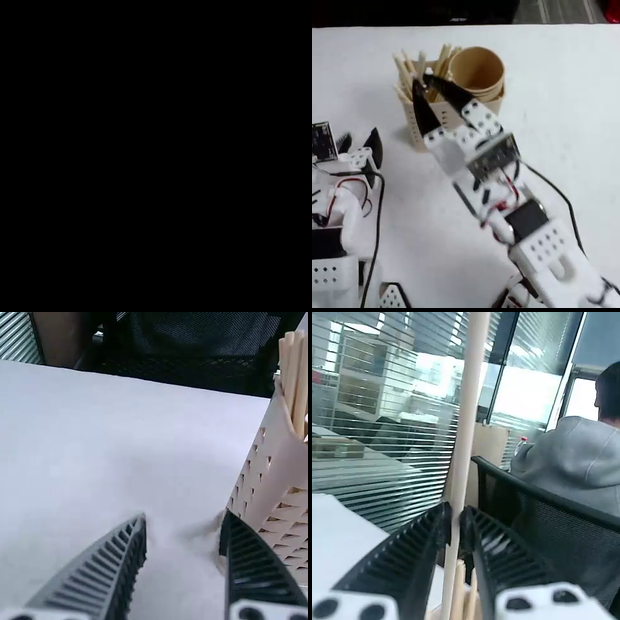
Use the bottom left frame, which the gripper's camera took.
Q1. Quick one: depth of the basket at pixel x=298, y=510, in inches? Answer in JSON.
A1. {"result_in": 6.7}

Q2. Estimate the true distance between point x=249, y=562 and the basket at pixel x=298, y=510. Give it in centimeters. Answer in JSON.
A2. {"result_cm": 9.1}

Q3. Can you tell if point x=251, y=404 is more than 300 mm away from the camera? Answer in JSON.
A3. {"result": true}

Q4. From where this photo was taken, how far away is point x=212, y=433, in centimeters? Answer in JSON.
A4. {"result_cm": 38.2}

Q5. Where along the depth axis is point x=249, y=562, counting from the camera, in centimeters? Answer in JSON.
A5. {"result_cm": 9.7}

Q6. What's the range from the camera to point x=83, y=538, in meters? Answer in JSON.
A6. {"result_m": 0.268}

